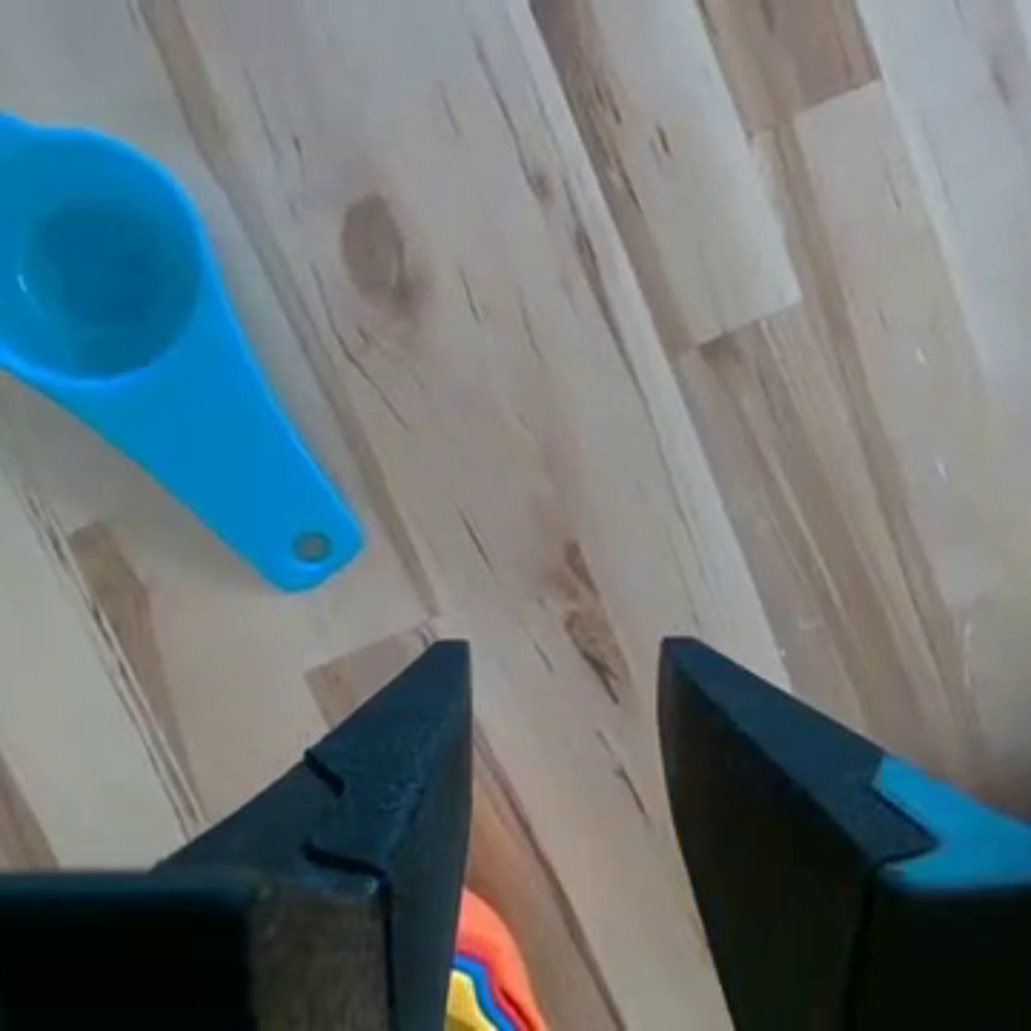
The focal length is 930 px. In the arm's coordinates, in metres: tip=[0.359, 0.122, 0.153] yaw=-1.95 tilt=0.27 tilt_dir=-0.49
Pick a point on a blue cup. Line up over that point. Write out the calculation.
Blue cup: pixel (90, 305)
Spot straight below the gripper: (507, 530)
Error right in the picture: about -0.108 m
Error up in the picture: about 0.061 m
Picture right, in the arm's axes = (cos(yaw), sin(yaw)) = (cos(-1.95), sin(-1.95)) = (-0.370, -0.929)
Picture up, in the arm's axes = (-sin(yaw), cos(yaw)) = (0.929, -0.370)
Move = error right * picture right + error up * picture up = -0.108 * (-0.370, -0.929) + 0.061 * (0.929, -0.370) = (0.097, 0.078) m
New position = tip + move = (0.359, 0.122) + (0.097, 0.078) = (0.456, 0.200) m
Distance to move = sqrt(0.097^2 + 0.078^2) = 0.124 m
Lined up to begin with (within 0.02 m)? 0.124 >= 0.02, so no
